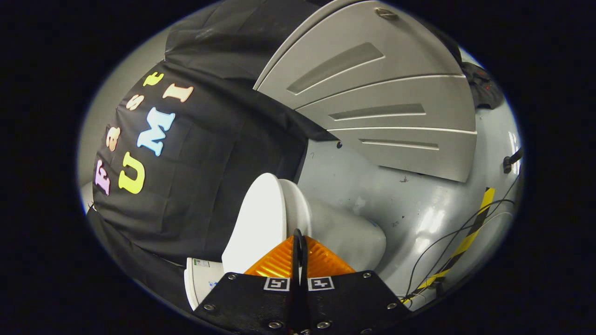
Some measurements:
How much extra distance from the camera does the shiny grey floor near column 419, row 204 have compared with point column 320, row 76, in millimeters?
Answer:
212
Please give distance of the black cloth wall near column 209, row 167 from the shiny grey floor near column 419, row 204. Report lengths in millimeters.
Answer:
1146
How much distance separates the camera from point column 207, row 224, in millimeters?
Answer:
867
